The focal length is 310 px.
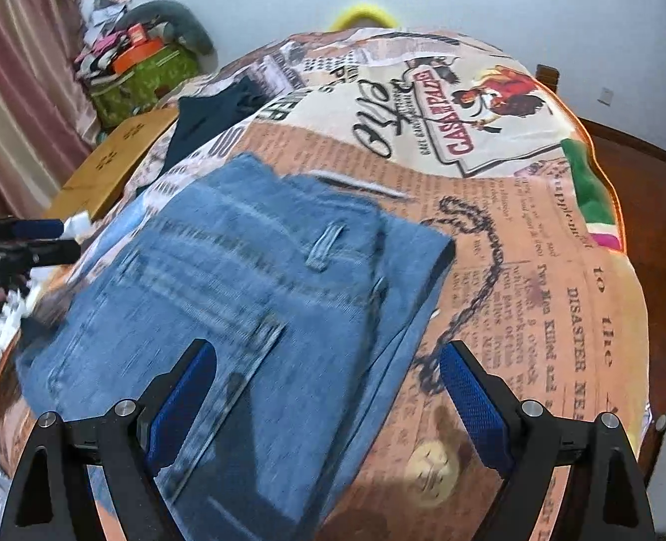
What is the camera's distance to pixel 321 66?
1.883ft

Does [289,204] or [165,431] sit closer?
[165,431]

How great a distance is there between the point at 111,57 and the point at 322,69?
139.3 centimetres

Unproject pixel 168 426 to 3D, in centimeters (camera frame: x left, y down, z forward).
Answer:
(4.4, 4.3, 6.7)

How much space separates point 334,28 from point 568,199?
144.8 centimetres

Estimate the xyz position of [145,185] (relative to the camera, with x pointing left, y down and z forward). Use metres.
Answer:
(0.336, -0.152, 0.467)

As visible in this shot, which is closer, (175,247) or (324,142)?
(175,247)

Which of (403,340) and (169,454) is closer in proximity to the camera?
(169,454)

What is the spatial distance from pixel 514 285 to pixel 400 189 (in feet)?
0.59

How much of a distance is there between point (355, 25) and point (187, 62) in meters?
0.98

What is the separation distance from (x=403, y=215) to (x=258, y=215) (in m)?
0.17

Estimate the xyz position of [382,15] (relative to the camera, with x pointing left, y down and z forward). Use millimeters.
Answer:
(-238, -1186, 1059)

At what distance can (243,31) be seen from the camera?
1.24 meters

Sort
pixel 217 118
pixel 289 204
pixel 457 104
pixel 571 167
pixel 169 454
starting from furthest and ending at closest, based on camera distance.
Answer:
1. pixel 217 118
2. pixel 457 104
3. pixel 571 167
4. pixel 289 204
5. pixel 169 454

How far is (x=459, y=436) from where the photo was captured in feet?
0.51

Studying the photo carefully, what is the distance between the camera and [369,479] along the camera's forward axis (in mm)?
150

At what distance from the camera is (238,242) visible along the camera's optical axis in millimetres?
191

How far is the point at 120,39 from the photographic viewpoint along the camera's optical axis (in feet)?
3.21

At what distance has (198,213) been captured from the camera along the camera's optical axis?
0.20 m

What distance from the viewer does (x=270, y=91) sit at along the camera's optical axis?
0.61 meters

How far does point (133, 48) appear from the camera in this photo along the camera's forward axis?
39.32 inches

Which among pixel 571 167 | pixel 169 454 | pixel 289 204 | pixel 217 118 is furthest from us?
pixel 217 118
